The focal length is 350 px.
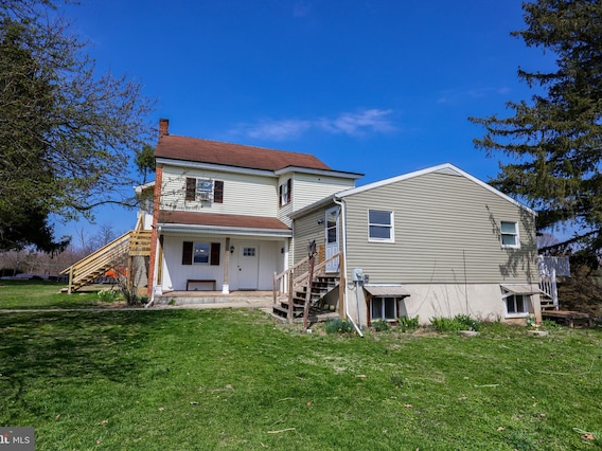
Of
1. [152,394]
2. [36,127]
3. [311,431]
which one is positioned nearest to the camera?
[311,431]

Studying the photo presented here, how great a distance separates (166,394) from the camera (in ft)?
16.1

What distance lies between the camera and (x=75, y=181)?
633 centimetres

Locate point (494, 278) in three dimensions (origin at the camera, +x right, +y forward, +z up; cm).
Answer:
(739, 1341, -204)

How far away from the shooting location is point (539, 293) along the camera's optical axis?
13868 millimetres

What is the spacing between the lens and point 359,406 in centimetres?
485

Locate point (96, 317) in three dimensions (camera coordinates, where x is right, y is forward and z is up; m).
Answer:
(-5.97, 10.23, -2.68)

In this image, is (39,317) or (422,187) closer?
(39,317)

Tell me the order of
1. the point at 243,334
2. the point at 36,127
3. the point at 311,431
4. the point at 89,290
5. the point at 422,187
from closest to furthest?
the point at 311,431, the point at 36,127, the point at 243,334, the point at 422,187, the point at 89,290

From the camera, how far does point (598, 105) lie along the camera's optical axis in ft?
49.3

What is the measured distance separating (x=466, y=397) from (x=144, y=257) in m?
18.1

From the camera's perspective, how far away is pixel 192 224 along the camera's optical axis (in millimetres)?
14212

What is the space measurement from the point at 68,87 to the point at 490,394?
9425mm

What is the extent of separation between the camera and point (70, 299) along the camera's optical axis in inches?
565

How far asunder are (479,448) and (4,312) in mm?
12668

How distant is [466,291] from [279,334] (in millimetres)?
7648

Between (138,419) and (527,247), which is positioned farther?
(527,247)

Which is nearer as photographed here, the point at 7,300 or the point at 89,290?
the point at 7,300

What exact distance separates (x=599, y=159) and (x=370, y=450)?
18529mm

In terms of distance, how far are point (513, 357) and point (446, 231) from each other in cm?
567

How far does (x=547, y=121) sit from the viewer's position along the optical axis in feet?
51.6

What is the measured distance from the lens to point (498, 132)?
1825 cm

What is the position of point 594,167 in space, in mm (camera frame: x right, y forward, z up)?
(13460, 16139, 2655)
